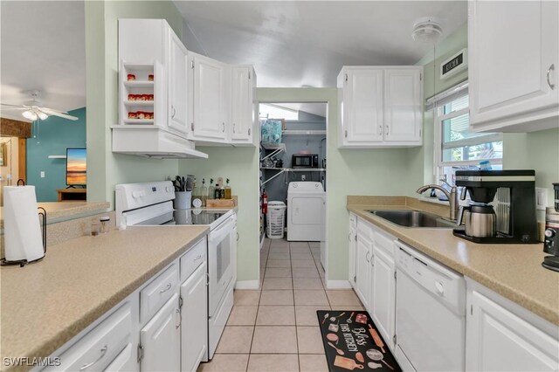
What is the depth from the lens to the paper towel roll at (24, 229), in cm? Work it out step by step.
Opposite edges: (24, 185), (25, 263)
Actual span across the line of sight: about 28.4 cm
Span in the image = sqrt((25 - 24)^2 + (263 - 185)^2) = 78 px
Focal length: about 260 px
Depth = focal length * actual span / span in the image = 260 * 28.4 / 78 = 94.7 cm
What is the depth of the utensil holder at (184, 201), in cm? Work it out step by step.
Opposite edges: (182, 191), (182, 209)
Actual span across the line of sight: about 17.7 cm
Span in the image = 209 - 191 = 18 px
Depth = focal length * actual span / span in the image = 260 * 17.7 / 18 = 255.7 cm
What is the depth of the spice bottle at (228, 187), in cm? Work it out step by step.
Opposite edges: (227, 178), (228, 199)
Actual span across the line of sight: about 22.8 cm
Span in the image = sqrt((228 - 227)^2 + (199 - 178)^2) = 21 px
Depth = focal length * actual span / span in the image = 260 * 22.8 / 21 = 282.3 cm
